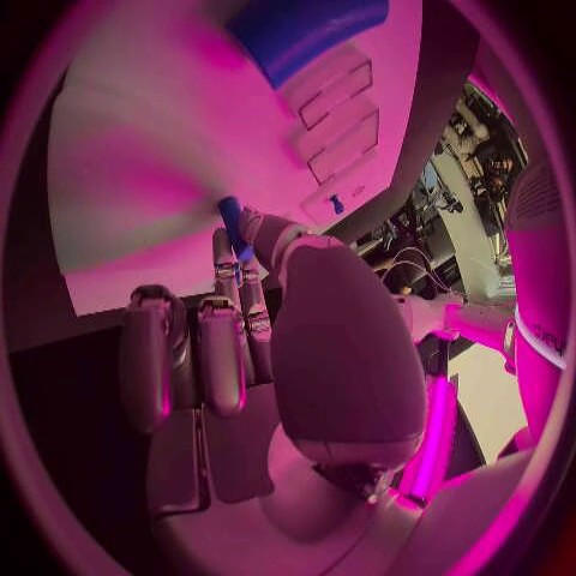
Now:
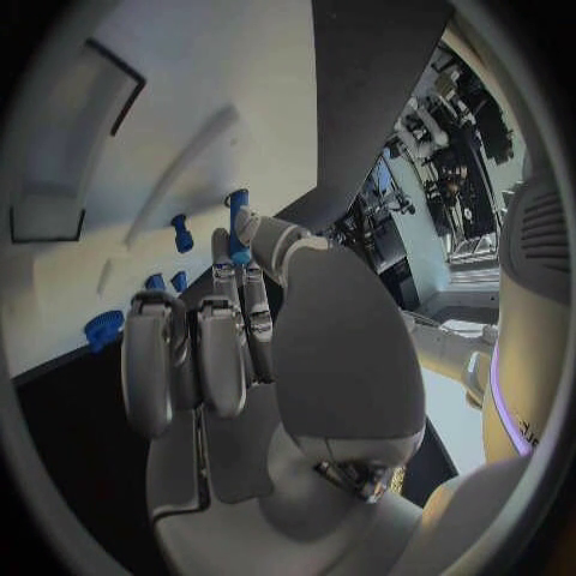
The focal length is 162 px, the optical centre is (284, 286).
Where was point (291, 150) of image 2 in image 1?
[385, 166]
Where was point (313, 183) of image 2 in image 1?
[388, 185]
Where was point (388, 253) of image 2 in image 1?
[436, 252]
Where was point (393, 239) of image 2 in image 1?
[441, 238]
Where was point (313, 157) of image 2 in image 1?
[392, 170]
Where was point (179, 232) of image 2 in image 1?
[336, 203]
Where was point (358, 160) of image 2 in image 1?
[414, 168]
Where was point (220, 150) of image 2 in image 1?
[363, 165]
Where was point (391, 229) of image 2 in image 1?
[440, 228]
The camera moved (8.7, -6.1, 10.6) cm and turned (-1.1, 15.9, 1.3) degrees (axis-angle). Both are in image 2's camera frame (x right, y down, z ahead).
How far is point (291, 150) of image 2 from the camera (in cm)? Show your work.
Match in image 1: (385, 166)
Lens distortion: too large to triangulate
Depth ~ 12.0 cm
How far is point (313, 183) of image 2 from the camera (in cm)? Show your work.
Match in image 1: (388, 185)
Lens distortion: too large to triangulate
Depth ~ 20.2 cm
